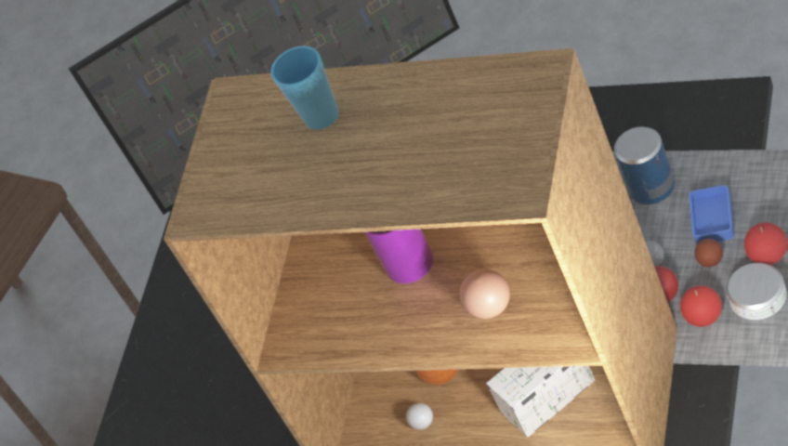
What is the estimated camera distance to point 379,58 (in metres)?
3.321

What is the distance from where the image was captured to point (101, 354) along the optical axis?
4608 millimetres

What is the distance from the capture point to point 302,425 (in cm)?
294.7

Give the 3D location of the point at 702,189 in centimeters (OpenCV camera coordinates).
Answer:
(47.9, -5.3, 314.1)

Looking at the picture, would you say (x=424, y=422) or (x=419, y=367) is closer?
(x=419, y=367)

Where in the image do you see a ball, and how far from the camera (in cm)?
(484, 294), 268.8 cm

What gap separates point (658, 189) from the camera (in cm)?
315.0

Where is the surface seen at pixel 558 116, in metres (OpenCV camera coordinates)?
(0.202, -0.131, 2.498)

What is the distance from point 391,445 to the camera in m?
3.044

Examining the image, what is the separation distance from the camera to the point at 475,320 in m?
2.742

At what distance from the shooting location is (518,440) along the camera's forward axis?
117.17 inches

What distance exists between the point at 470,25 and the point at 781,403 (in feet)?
4.486

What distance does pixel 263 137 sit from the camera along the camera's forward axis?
2.641m

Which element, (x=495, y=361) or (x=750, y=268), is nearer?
(x=495, y=361)

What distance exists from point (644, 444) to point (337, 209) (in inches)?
23.37

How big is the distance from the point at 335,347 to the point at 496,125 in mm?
448

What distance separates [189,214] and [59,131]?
2.599 metres

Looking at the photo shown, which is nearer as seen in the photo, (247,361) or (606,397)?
(247,361)
